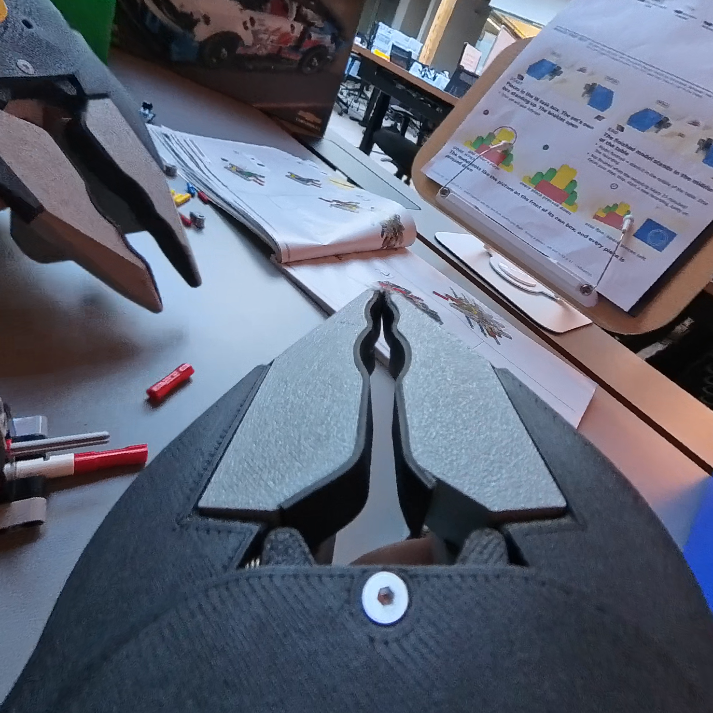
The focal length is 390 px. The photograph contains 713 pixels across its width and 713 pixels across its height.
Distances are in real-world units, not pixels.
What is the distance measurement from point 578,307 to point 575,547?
0.387 meters

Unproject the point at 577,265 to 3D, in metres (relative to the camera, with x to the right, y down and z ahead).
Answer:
(0.228, -0.095, 0.380)

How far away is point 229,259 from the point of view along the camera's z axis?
306 mm

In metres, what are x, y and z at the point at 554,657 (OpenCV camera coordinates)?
(0.023, 0.034, 0.046)

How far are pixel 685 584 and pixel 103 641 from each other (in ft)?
0.257

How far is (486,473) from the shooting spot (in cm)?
7.1

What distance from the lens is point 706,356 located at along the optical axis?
4.941 feet

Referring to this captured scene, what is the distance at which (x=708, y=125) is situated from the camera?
0.354 m

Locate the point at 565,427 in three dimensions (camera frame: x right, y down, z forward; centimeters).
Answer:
(4.3, 1.4, 7.8)

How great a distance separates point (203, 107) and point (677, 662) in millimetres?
713

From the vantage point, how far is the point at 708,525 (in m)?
0.245

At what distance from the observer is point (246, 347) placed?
0.802 feet

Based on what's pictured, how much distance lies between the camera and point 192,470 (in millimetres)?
74

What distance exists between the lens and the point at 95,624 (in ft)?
0.182

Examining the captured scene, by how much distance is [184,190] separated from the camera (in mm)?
362

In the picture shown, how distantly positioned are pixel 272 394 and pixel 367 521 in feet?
0.406

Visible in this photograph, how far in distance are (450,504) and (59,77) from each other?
0.807ft

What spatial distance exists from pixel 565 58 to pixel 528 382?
0.388 metres
